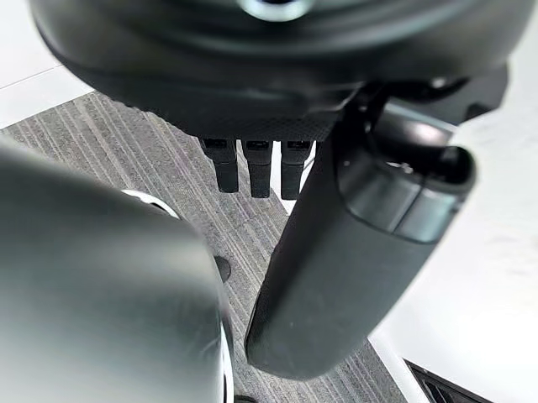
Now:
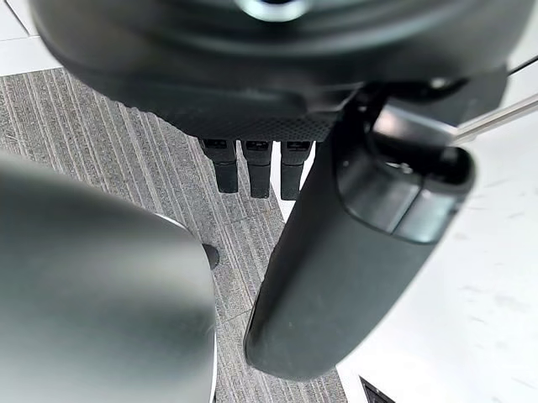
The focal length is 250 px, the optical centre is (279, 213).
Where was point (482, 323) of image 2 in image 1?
[522, 274]
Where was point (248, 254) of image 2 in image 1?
[259, 257]
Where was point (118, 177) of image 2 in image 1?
hidden
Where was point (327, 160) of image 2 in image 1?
on the gripper
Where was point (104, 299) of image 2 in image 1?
out of view
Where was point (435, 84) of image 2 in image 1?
on the gripper
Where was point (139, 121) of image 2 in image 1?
[121, 148]
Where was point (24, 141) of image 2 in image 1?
hidden
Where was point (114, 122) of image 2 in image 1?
[97, 155]
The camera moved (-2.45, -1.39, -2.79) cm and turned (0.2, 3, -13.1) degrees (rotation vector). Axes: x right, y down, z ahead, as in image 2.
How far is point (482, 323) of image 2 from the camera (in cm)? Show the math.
Match in image 1: (522, 274)
Lens distortion: small
With the camera's turn undone = (522, 274) rotated by (-0.2, -3, 13.1) degrees = (479, 322)
Parallax in x = 479 − 482 = -3 px, too small to triangulate
Depth by eye ≈ 24.9 cm
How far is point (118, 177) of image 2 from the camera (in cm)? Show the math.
Match in image 1: hidden, so can't triangulate
Depth by eye ≈ 56.2 cm
